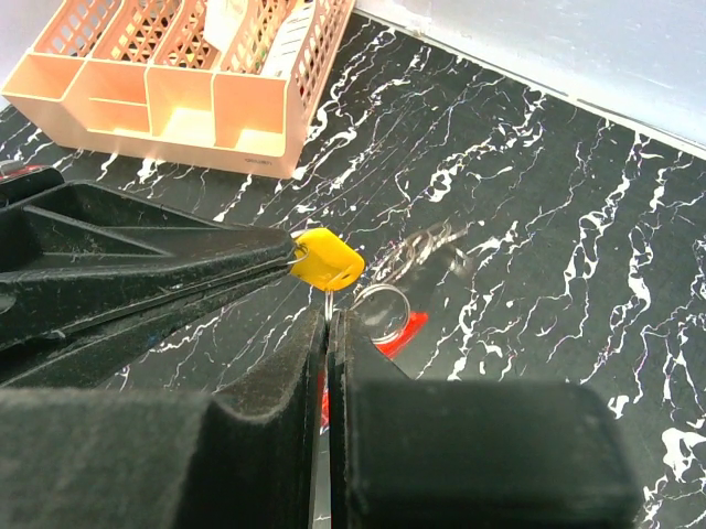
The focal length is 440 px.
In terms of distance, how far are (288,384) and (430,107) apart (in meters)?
0.499

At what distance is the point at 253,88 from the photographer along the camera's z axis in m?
0.457

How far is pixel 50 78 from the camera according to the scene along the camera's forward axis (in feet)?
1.666

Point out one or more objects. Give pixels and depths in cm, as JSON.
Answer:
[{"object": "yellow-headed key", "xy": [327, 258], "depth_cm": 17.3}]

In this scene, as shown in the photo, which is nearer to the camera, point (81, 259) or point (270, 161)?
point (81, 259)

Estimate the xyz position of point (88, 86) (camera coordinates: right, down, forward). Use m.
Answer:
(-0.298, -0.205, 0.483)

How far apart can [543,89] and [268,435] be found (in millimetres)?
572

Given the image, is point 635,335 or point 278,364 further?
point 635,335

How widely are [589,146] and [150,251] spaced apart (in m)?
0.490

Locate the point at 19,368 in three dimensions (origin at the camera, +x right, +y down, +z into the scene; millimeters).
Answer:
(-82, 24, 105)

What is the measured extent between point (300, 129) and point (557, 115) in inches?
11.69

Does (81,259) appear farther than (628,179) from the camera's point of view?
No

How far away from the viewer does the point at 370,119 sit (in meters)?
0.521

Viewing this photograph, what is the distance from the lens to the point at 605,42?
46.0 cm

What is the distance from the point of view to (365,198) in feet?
1.562

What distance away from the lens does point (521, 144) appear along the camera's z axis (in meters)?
0.485

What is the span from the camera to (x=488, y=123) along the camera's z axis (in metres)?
0.501

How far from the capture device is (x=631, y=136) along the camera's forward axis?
0.476m
